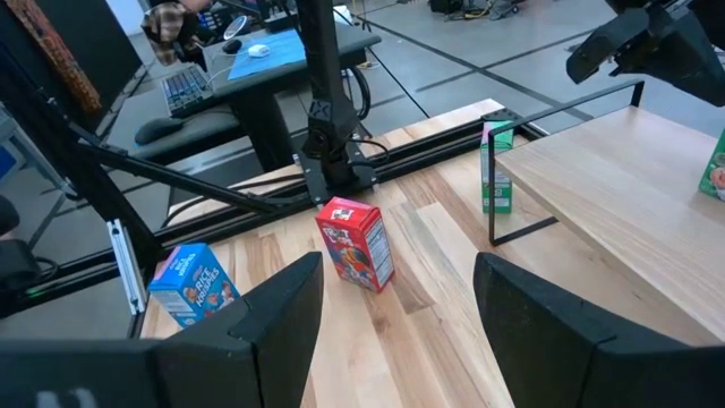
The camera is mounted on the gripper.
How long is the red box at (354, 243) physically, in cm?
around 13.8 centimetres
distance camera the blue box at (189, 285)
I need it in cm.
Somewhere near 43.7 centimetres.
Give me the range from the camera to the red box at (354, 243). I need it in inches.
18.0 inches from the camera.
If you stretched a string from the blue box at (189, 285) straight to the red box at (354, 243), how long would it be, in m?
The distance is about 0.204 metres.
